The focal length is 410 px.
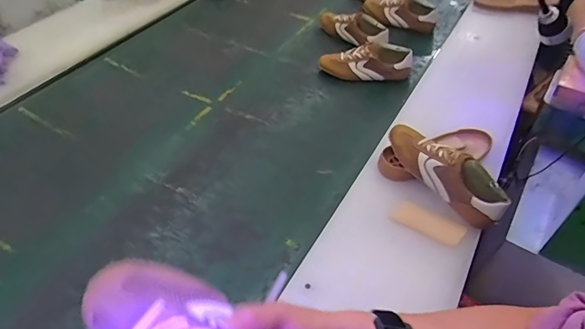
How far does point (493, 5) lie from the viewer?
1321mm

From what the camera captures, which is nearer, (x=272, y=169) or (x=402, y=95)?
(x=272, y=169)

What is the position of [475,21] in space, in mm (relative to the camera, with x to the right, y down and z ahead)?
(604, -474, 1366)

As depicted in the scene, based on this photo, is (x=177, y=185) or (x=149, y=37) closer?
(x=177, y=185)

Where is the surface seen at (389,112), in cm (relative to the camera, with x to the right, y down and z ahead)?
(24.9, -13.3, 106.2)

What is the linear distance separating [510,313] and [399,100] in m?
0.784

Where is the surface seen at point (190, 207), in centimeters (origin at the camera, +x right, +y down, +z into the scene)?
(-20.9, 8.9, 84.3)

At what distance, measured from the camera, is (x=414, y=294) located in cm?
68.6

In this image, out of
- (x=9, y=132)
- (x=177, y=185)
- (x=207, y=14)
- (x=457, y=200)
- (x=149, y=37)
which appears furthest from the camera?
(x=207, y=14)

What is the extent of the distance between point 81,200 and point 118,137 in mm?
207

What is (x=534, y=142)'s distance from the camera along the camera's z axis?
107.6 centimetres

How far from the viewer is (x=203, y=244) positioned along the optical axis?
2.553 feet

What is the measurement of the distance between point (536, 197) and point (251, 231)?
64.4 centimetres

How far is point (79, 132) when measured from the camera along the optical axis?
1.006 meters

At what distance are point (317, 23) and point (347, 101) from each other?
449 mm

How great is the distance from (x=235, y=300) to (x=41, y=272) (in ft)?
1.143

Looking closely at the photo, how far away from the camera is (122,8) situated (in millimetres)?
1377

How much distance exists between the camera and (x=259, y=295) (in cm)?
69.9

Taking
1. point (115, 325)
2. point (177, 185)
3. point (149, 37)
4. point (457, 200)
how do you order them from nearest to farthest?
1. point (115, 325)
2. point (457, 200)
3. point (177, 185)
4. point (149, 37)

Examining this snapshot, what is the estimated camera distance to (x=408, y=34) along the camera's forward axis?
140.2cm

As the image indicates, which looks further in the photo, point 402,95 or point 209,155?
point 402,95

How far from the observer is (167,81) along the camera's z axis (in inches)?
45.67

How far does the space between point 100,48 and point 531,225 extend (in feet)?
4.078
